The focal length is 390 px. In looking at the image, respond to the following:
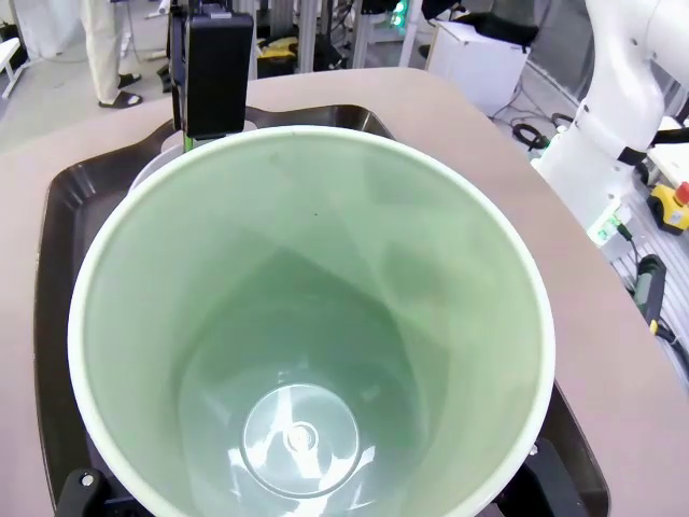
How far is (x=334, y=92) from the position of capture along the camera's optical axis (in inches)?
15.92

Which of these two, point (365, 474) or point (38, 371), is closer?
point (365, 474)

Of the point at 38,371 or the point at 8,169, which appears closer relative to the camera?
the point at 38,371

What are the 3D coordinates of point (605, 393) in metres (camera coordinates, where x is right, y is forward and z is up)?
(0.199, 0.230, -0.093)

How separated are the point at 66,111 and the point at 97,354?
2503 mm

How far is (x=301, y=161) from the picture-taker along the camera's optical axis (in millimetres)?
119

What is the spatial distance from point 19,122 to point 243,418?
8.795 feet

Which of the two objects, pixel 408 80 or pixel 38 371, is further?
pixel 408 80

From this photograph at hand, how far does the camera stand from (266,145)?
4.49 inches

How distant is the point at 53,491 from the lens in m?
0.14

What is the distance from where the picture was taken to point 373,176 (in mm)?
119

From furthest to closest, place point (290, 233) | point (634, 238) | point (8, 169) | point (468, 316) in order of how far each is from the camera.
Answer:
point (634, 238)
point (8, 169)
point (290, 233)
point (468, 316)

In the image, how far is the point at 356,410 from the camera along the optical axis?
6.62 inches

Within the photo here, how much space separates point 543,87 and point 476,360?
3.12 metres

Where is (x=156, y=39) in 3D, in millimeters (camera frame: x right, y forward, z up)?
(-1336, 2343, 1697)

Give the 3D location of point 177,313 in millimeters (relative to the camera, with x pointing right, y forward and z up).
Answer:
(-54, 124, -16)

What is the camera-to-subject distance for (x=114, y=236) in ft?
0.30

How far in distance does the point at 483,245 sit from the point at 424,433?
0.07 m

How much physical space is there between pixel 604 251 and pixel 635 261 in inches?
2.54

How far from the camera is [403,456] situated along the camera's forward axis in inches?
5.45

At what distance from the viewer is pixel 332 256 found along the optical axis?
0.14 m

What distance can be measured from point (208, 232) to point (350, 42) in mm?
2131

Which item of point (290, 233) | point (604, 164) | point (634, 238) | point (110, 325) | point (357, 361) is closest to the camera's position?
point (110, 325)
